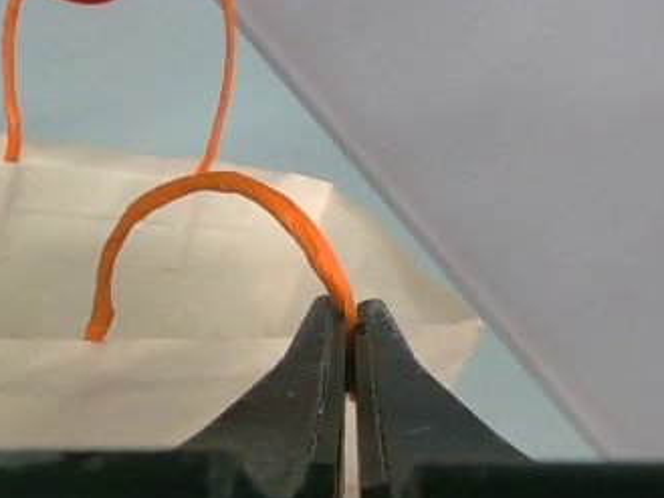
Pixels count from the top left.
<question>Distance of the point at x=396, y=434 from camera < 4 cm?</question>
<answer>No.</answer>
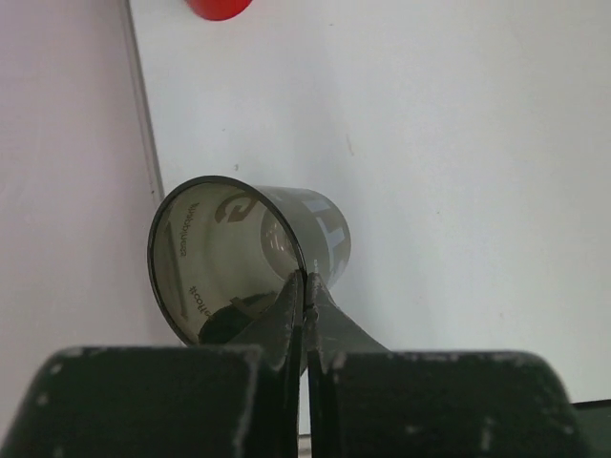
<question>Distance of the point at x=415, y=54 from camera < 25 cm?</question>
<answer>No.</answer>
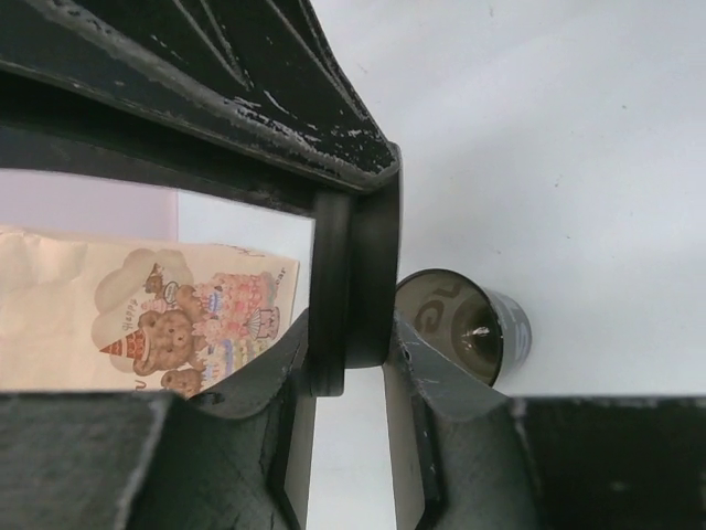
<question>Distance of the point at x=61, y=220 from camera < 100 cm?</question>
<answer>Yes.</answer>
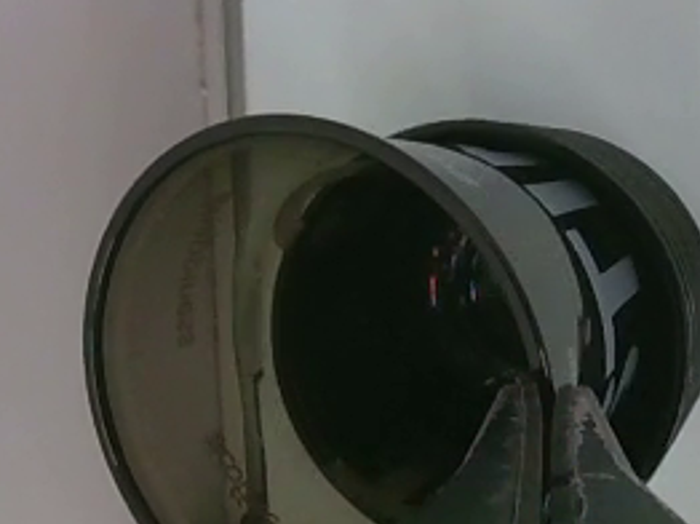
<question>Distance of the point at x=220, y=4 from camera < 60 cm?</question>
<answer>Yes.</answer>
